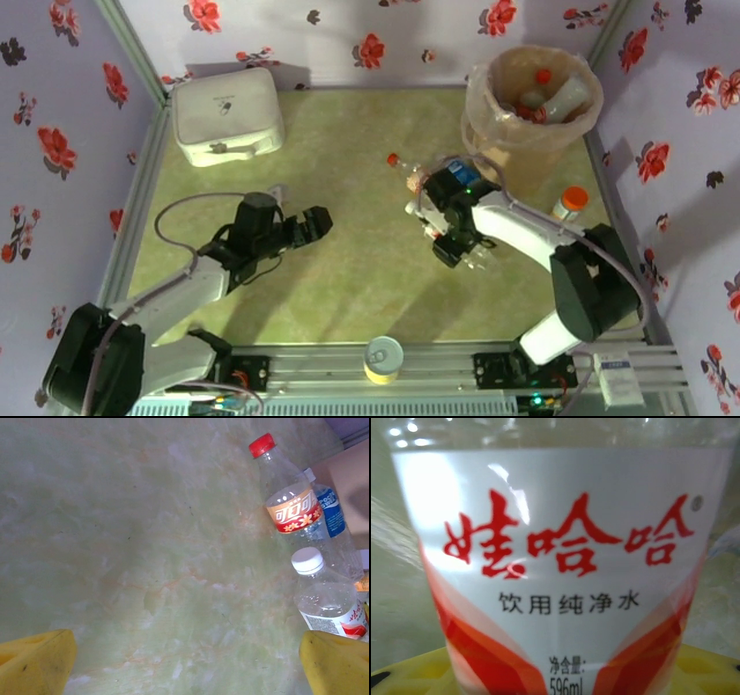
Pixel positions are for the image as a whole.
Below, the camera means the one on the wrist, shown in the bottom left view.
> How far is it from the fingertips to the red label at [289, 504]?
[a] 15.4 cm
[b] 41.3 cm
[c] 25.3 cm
[c] 25.3 cm
